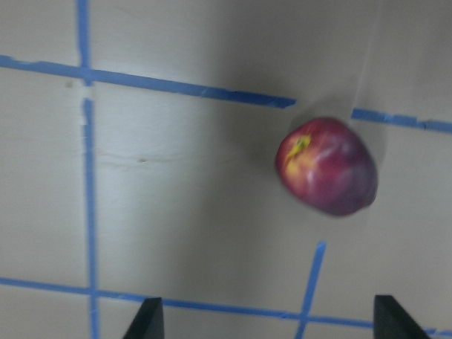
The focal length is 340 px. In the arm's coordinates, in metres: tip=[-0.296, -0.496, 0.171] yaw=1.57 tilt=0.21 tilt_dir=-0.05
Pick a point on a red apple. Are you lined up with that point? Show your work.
Red apple: at (325, 165)
Where the gripper would land: (254, 179)
Error right in the image ≈ 0.057 m
Error up in the image ≈ 0.026 m
Image right, in the arm's axes = (cos(yaw), sin(yaw)) = (cos(1.57), sin(1.57)) = (0.001, 1.000)
Image up, in the arm's axes = (-sin(yaw), cos(yaw)) = (-1.000, 0.001)
Move = error right × image right + error up × image up = 0.057 × (0.001, 1.000) + 0.026 × (-1.000, 0.001) = (-0.026, 0.057) m
Goal = tip + move = (-0.296, -0.496) + (-0.026, 0.057) = (-0.322, -0.439) m
Distance to move = √((-0.026)² + 0.057²) = 0.063 m
Lined up (within 0.02 m)? 0.063 ≥ 0.02, so no
